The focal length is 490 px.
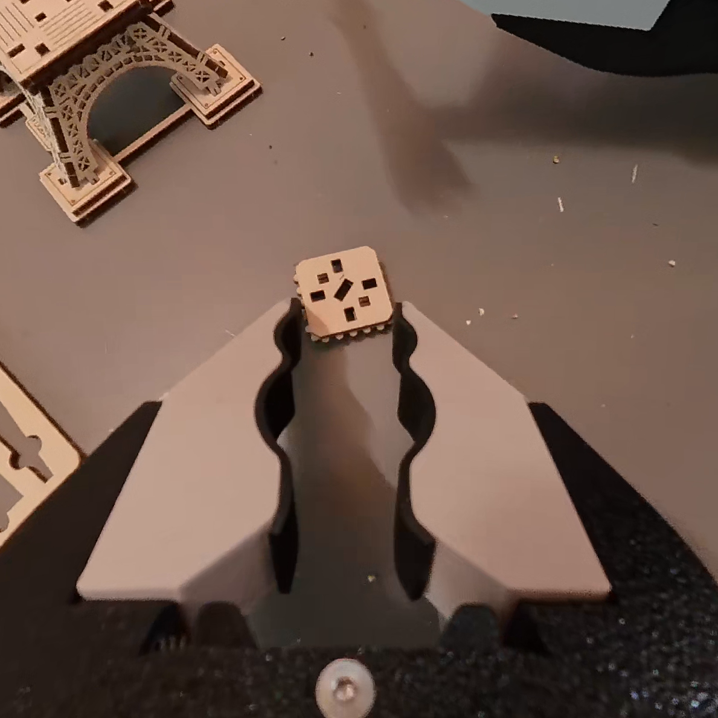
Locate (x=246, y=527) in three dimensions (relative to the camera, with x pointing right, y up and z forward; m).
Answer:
(-0.016, -0.025, 0.071)

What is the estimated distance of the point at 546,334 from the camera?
0.15m

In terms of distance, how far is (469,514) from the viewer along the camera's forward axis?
0.07m

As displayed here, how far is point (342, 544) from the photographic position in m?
0.14

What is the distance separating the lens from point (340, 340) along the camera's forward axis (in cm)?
15.5

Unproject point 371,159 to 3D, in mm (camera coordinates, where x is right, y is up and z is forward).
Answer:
(4, 70, 171)

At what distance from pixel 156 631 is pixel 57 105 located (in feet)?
0.54

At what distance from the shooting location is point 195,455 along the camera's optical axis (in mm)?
83

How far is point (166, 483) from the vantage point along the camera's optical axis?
3.05 inches

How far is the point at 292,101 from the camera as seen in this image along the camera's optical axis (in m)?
0.18

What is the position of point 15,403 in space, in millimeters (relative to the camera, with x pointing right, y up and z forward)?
(-109, -14, 152)

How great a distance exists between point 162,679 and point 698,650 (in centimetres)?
6.1

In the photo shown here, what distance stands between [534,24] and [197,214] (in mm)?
117

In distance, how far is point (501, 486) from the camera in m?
0.08

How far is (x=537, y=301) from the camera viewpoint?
0.505ft
